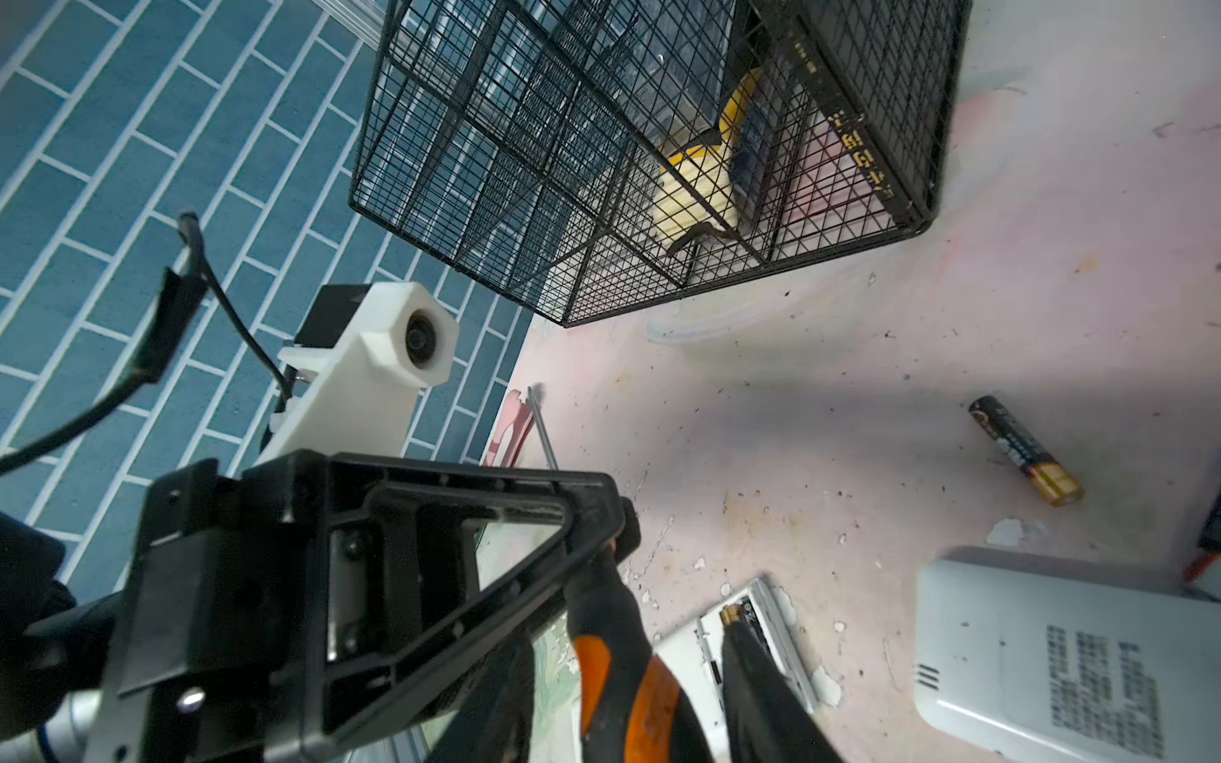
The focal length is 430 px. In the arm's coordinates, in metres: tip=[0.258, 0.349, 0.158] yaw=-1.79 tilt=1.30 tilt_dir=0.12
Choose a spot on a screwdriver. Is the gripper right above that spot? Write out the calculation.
Screwdriver: at (624, 666)
Spot straight below the gripper: (616, 646)
Error right in the image ≈ 0.005 m
Error up in the image ≈ -0.005 m
Image right, in the arm's axes = (cos(yaw), sin(yaw)) = (cos(-1.79), sin(-1.79)) = (-0.217, -0.976)
Image up, in the arm's axes = (-sin(yaw), cos(yaw)) = (0.976, -0.217)
Move = error right × image right + error up × image up = 0.005 × (-0.217, -0.976) + (-0.005) × (0.976, -0.217) = (-0.006, -0.004) m
Target = tip + move = (0.258, 0.349) + (-0.006, -0.004) = (0.252, 0.345) m
Distance to move = √((-0.006)² + (-0.004)²) = 0.007 m
Lined up (within 0.02 m)? 0.007 < 0.02, so yes
